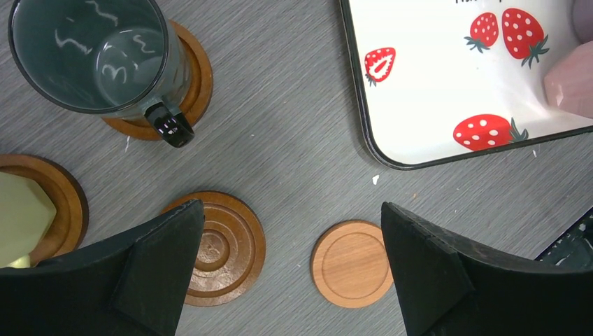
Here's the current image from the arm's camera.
Input: tcp to the strawberry-print tray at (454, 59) along the approach axis, how far
Give it in inches. Answer in a sentence.
Output: Along the tool axis, the strawberry-print tray sits beyond the tool tip by 8.0 inches.
Input: Give the horizontal offset in the image from the fingertips to the strawberry-print tray. Give it in inches. Answer in a sentence.
Output: Taken left-right from the claw, the strawberry-print tray is located 6.5 inches to the right.
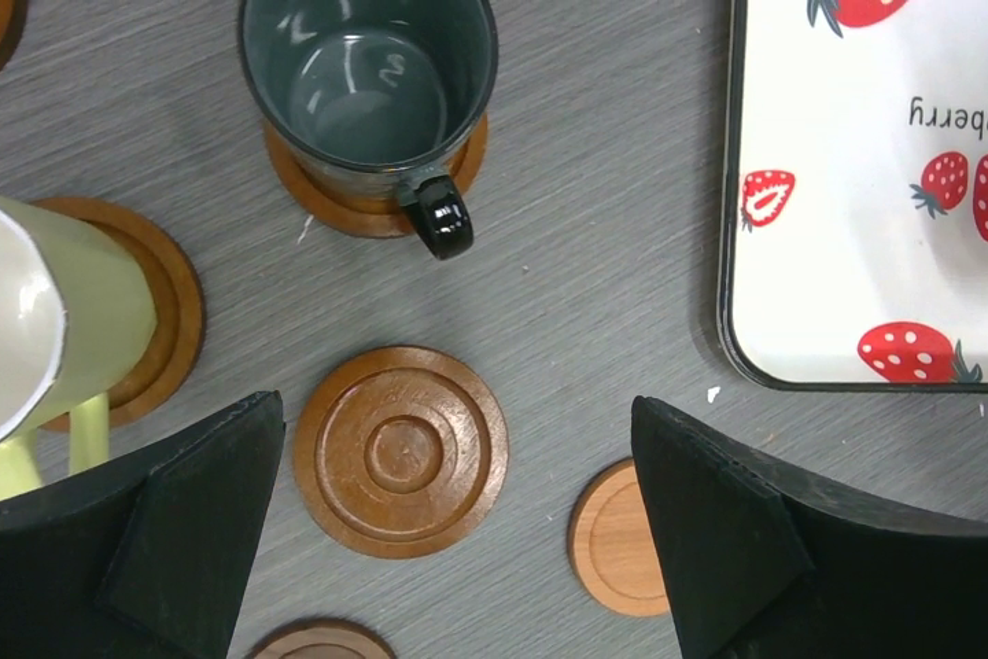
Input: tcp to the dark grey cup at (369, 72) along the approach axis, how far
Give it in inches. Answer in a sentence.
Output: Along the tool axis, the dark grey cup at (369, 72) sits beyond the tool tip by 7.8 inches.
Input: Give the horizontal offset in the image from the fingertips to the pale yellow cup at (18, 302). Give it in inches. Answer in a sentence.
Output: Taken left-right from the claw, the pale yellow cup at (18, 302) is located 7.7 inches to the left.
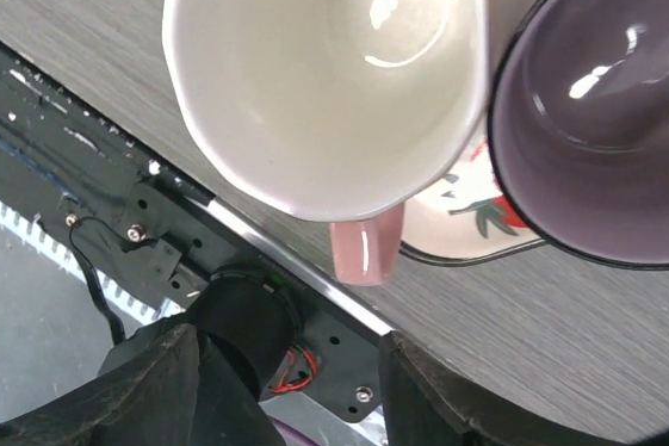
Input: tcp to the cup at (293, 91) along the approach axis, how far
Give it in inches. Answer in a sentence.
Output: Along the tool axis, the cup at (293, 91) sits beyond the tool tip by 2.0 inches.
Input: Give the horizontal offset in the image from the fingertips to the cup at (293, 91). Give it in inches. Answer in a sentence.
Output: Taken left-right from the claw, the cup at (293, 91) is located 0.1 inches to the right.
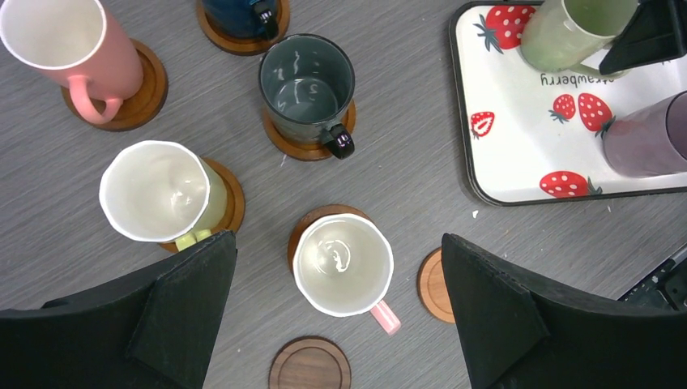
Input: tcp to the strawberry-print tray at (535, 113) along the approach axis, how far
Give it in inches. Answer in a sentence.
Output: Along the tool axis, the strawberry-print tray sits beyond the tool tip by 11.5 inches.
Input: Give the horizontal offset in the image from the fingertips to the light green cup at (573, 26). Give it in inches. Answer in a sentence.
Output: Taken left-right from the claw, the light green cup at (573, 26) is located 9.9 inches to the right.
